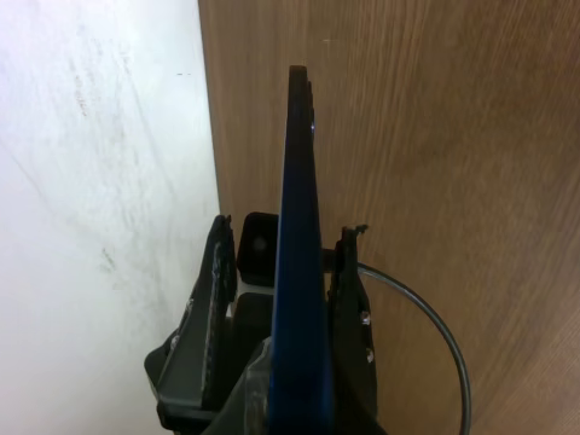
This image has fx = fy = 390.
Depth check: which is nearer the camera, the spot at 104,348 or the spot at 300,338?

spot at 300,338

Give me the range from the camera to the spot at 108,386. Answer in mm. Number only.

571

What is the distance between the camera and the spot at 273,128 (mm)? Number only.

433

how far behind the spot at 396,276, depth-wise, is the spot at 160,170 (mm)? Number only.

64

